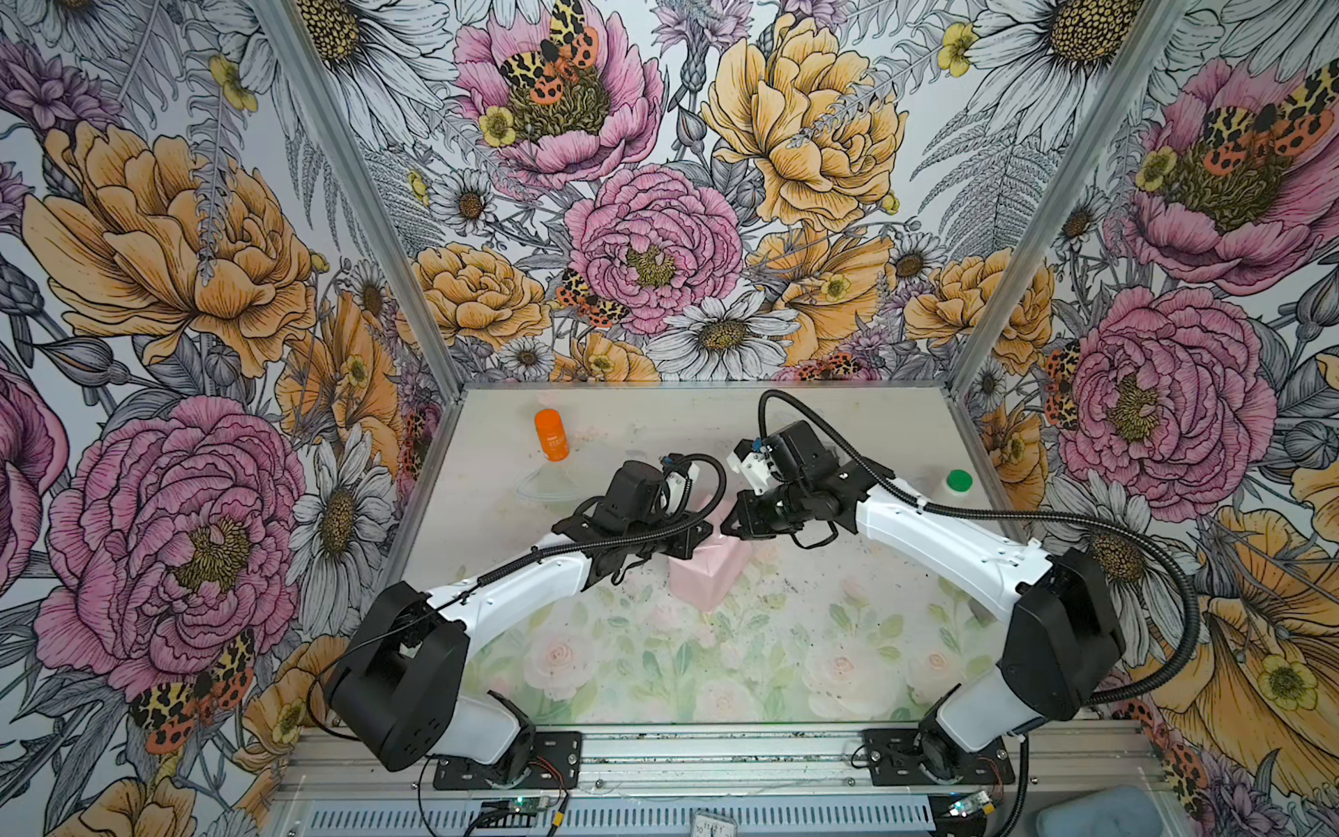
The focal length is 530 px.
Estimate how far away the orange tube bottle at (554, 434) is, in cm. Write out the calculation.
Real span ≈ 11.6 cm
Edges: (545, 408), (562, 460)
Span in pixels = √((562 - 545)² + (460 - 408)²) = 55 px
Distance from the camera = focal length × real span / span in pixels = 530 × 11.6 / 55 = 111.8 cm
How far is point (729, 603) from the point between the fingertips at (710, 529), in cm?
15.5
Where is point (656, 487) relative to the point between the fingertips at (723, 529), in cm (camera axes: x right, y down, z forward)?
-9.7, -7.8, -14.1
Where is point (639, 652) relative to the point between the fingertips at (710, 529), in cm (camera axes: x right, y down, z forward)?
-11.4, 19.9, 0.4
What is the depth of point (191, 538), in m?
0.606
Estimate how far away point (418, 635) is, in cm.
48.2
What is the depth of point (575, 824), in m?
0.707
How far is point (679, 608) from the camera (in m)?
0.900
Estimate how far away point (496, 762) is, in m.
0.632
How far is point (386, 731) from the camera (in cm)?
42.3
